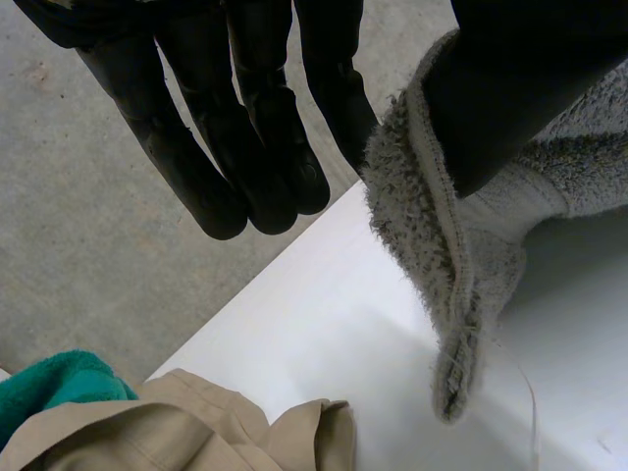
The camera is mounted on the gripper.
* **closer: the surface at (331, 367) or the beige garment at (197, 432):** beige garment at (197, 432)
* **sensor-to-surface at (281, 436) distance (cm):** 24.9
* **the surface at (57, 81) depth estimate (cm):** 50.9
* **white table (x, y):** (324, 325)
